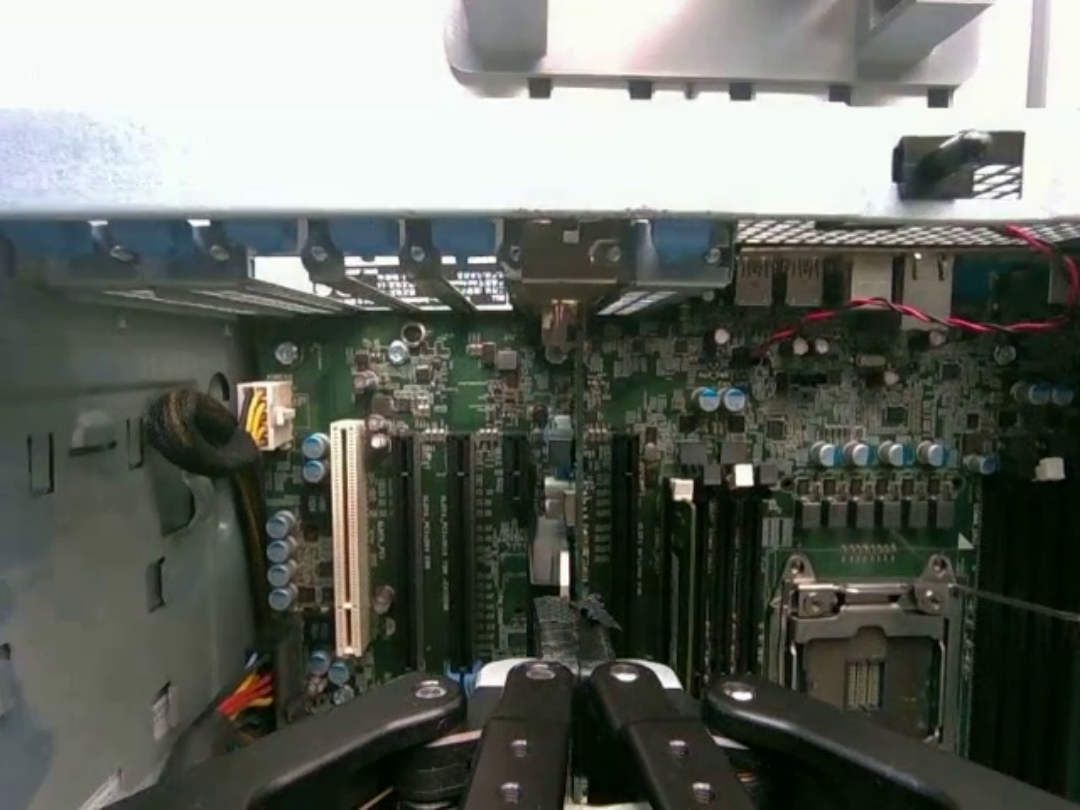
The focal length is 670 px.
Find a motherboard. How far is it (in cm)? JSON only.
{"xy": [745, 480], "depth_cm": 23.3}
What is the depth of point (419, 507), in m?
0.248
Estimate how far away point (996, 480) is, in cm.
25.3
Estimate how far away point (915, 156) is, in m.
0.096
